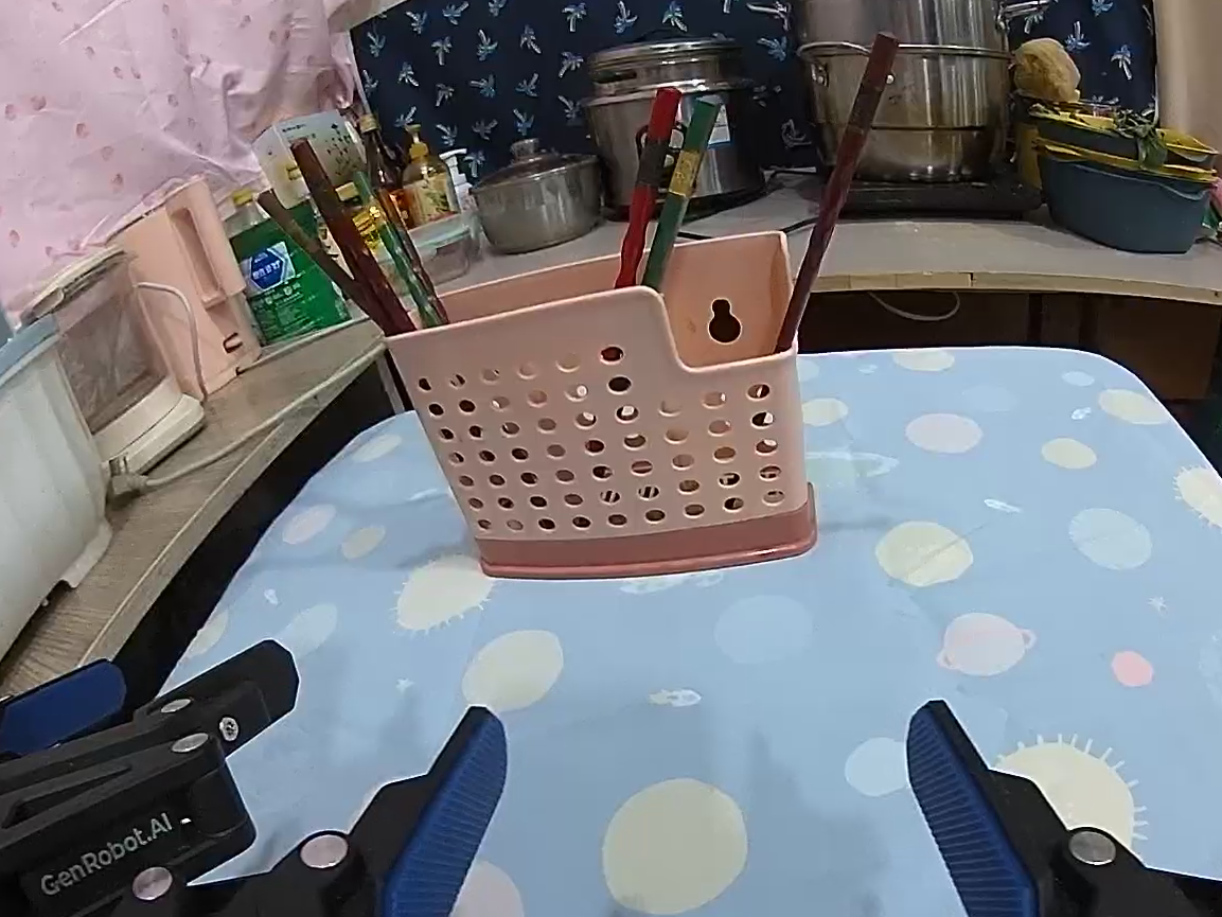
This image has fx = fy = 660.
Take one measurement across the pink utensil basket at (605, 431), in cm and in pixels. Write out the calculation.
True size ≈ 15.9 cm
Opposite edges: (582, 261), (626, 575)
Size in pixels = √((626 - 582)² + (575 - 261)²) = 317 px
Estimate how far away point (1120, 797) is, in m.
0.192
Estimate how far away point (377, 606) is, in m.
0.346
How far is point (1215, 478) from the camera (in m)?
0.310
